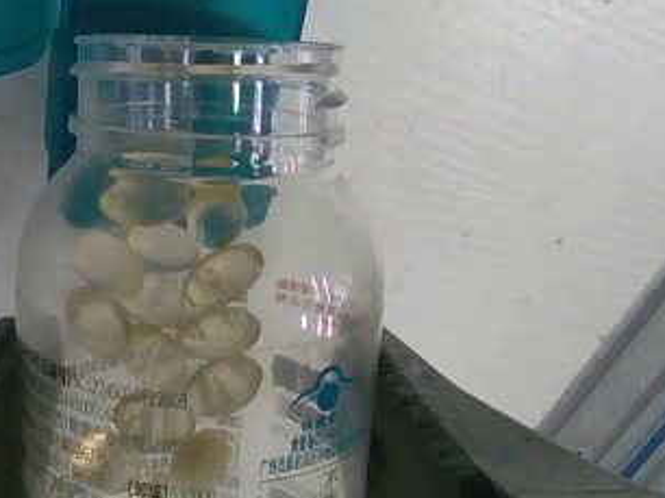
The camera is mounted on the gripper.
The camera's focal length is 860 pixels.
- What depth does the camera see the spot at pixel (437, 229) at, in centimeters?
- around 20.9 centimeters
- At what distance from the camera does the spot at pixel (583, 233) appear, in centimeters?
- around 23.1 centimeters
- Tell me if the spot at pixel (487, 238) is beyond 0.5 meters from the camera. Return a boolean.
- false
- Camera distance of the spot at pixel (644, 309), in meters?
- around 0.263 meters
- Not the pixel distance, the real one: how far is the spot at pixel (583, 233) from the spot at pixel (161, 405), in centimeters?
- around 15.9 centimeters
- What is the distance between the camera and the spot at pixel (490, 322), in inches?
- around 9.4 inches
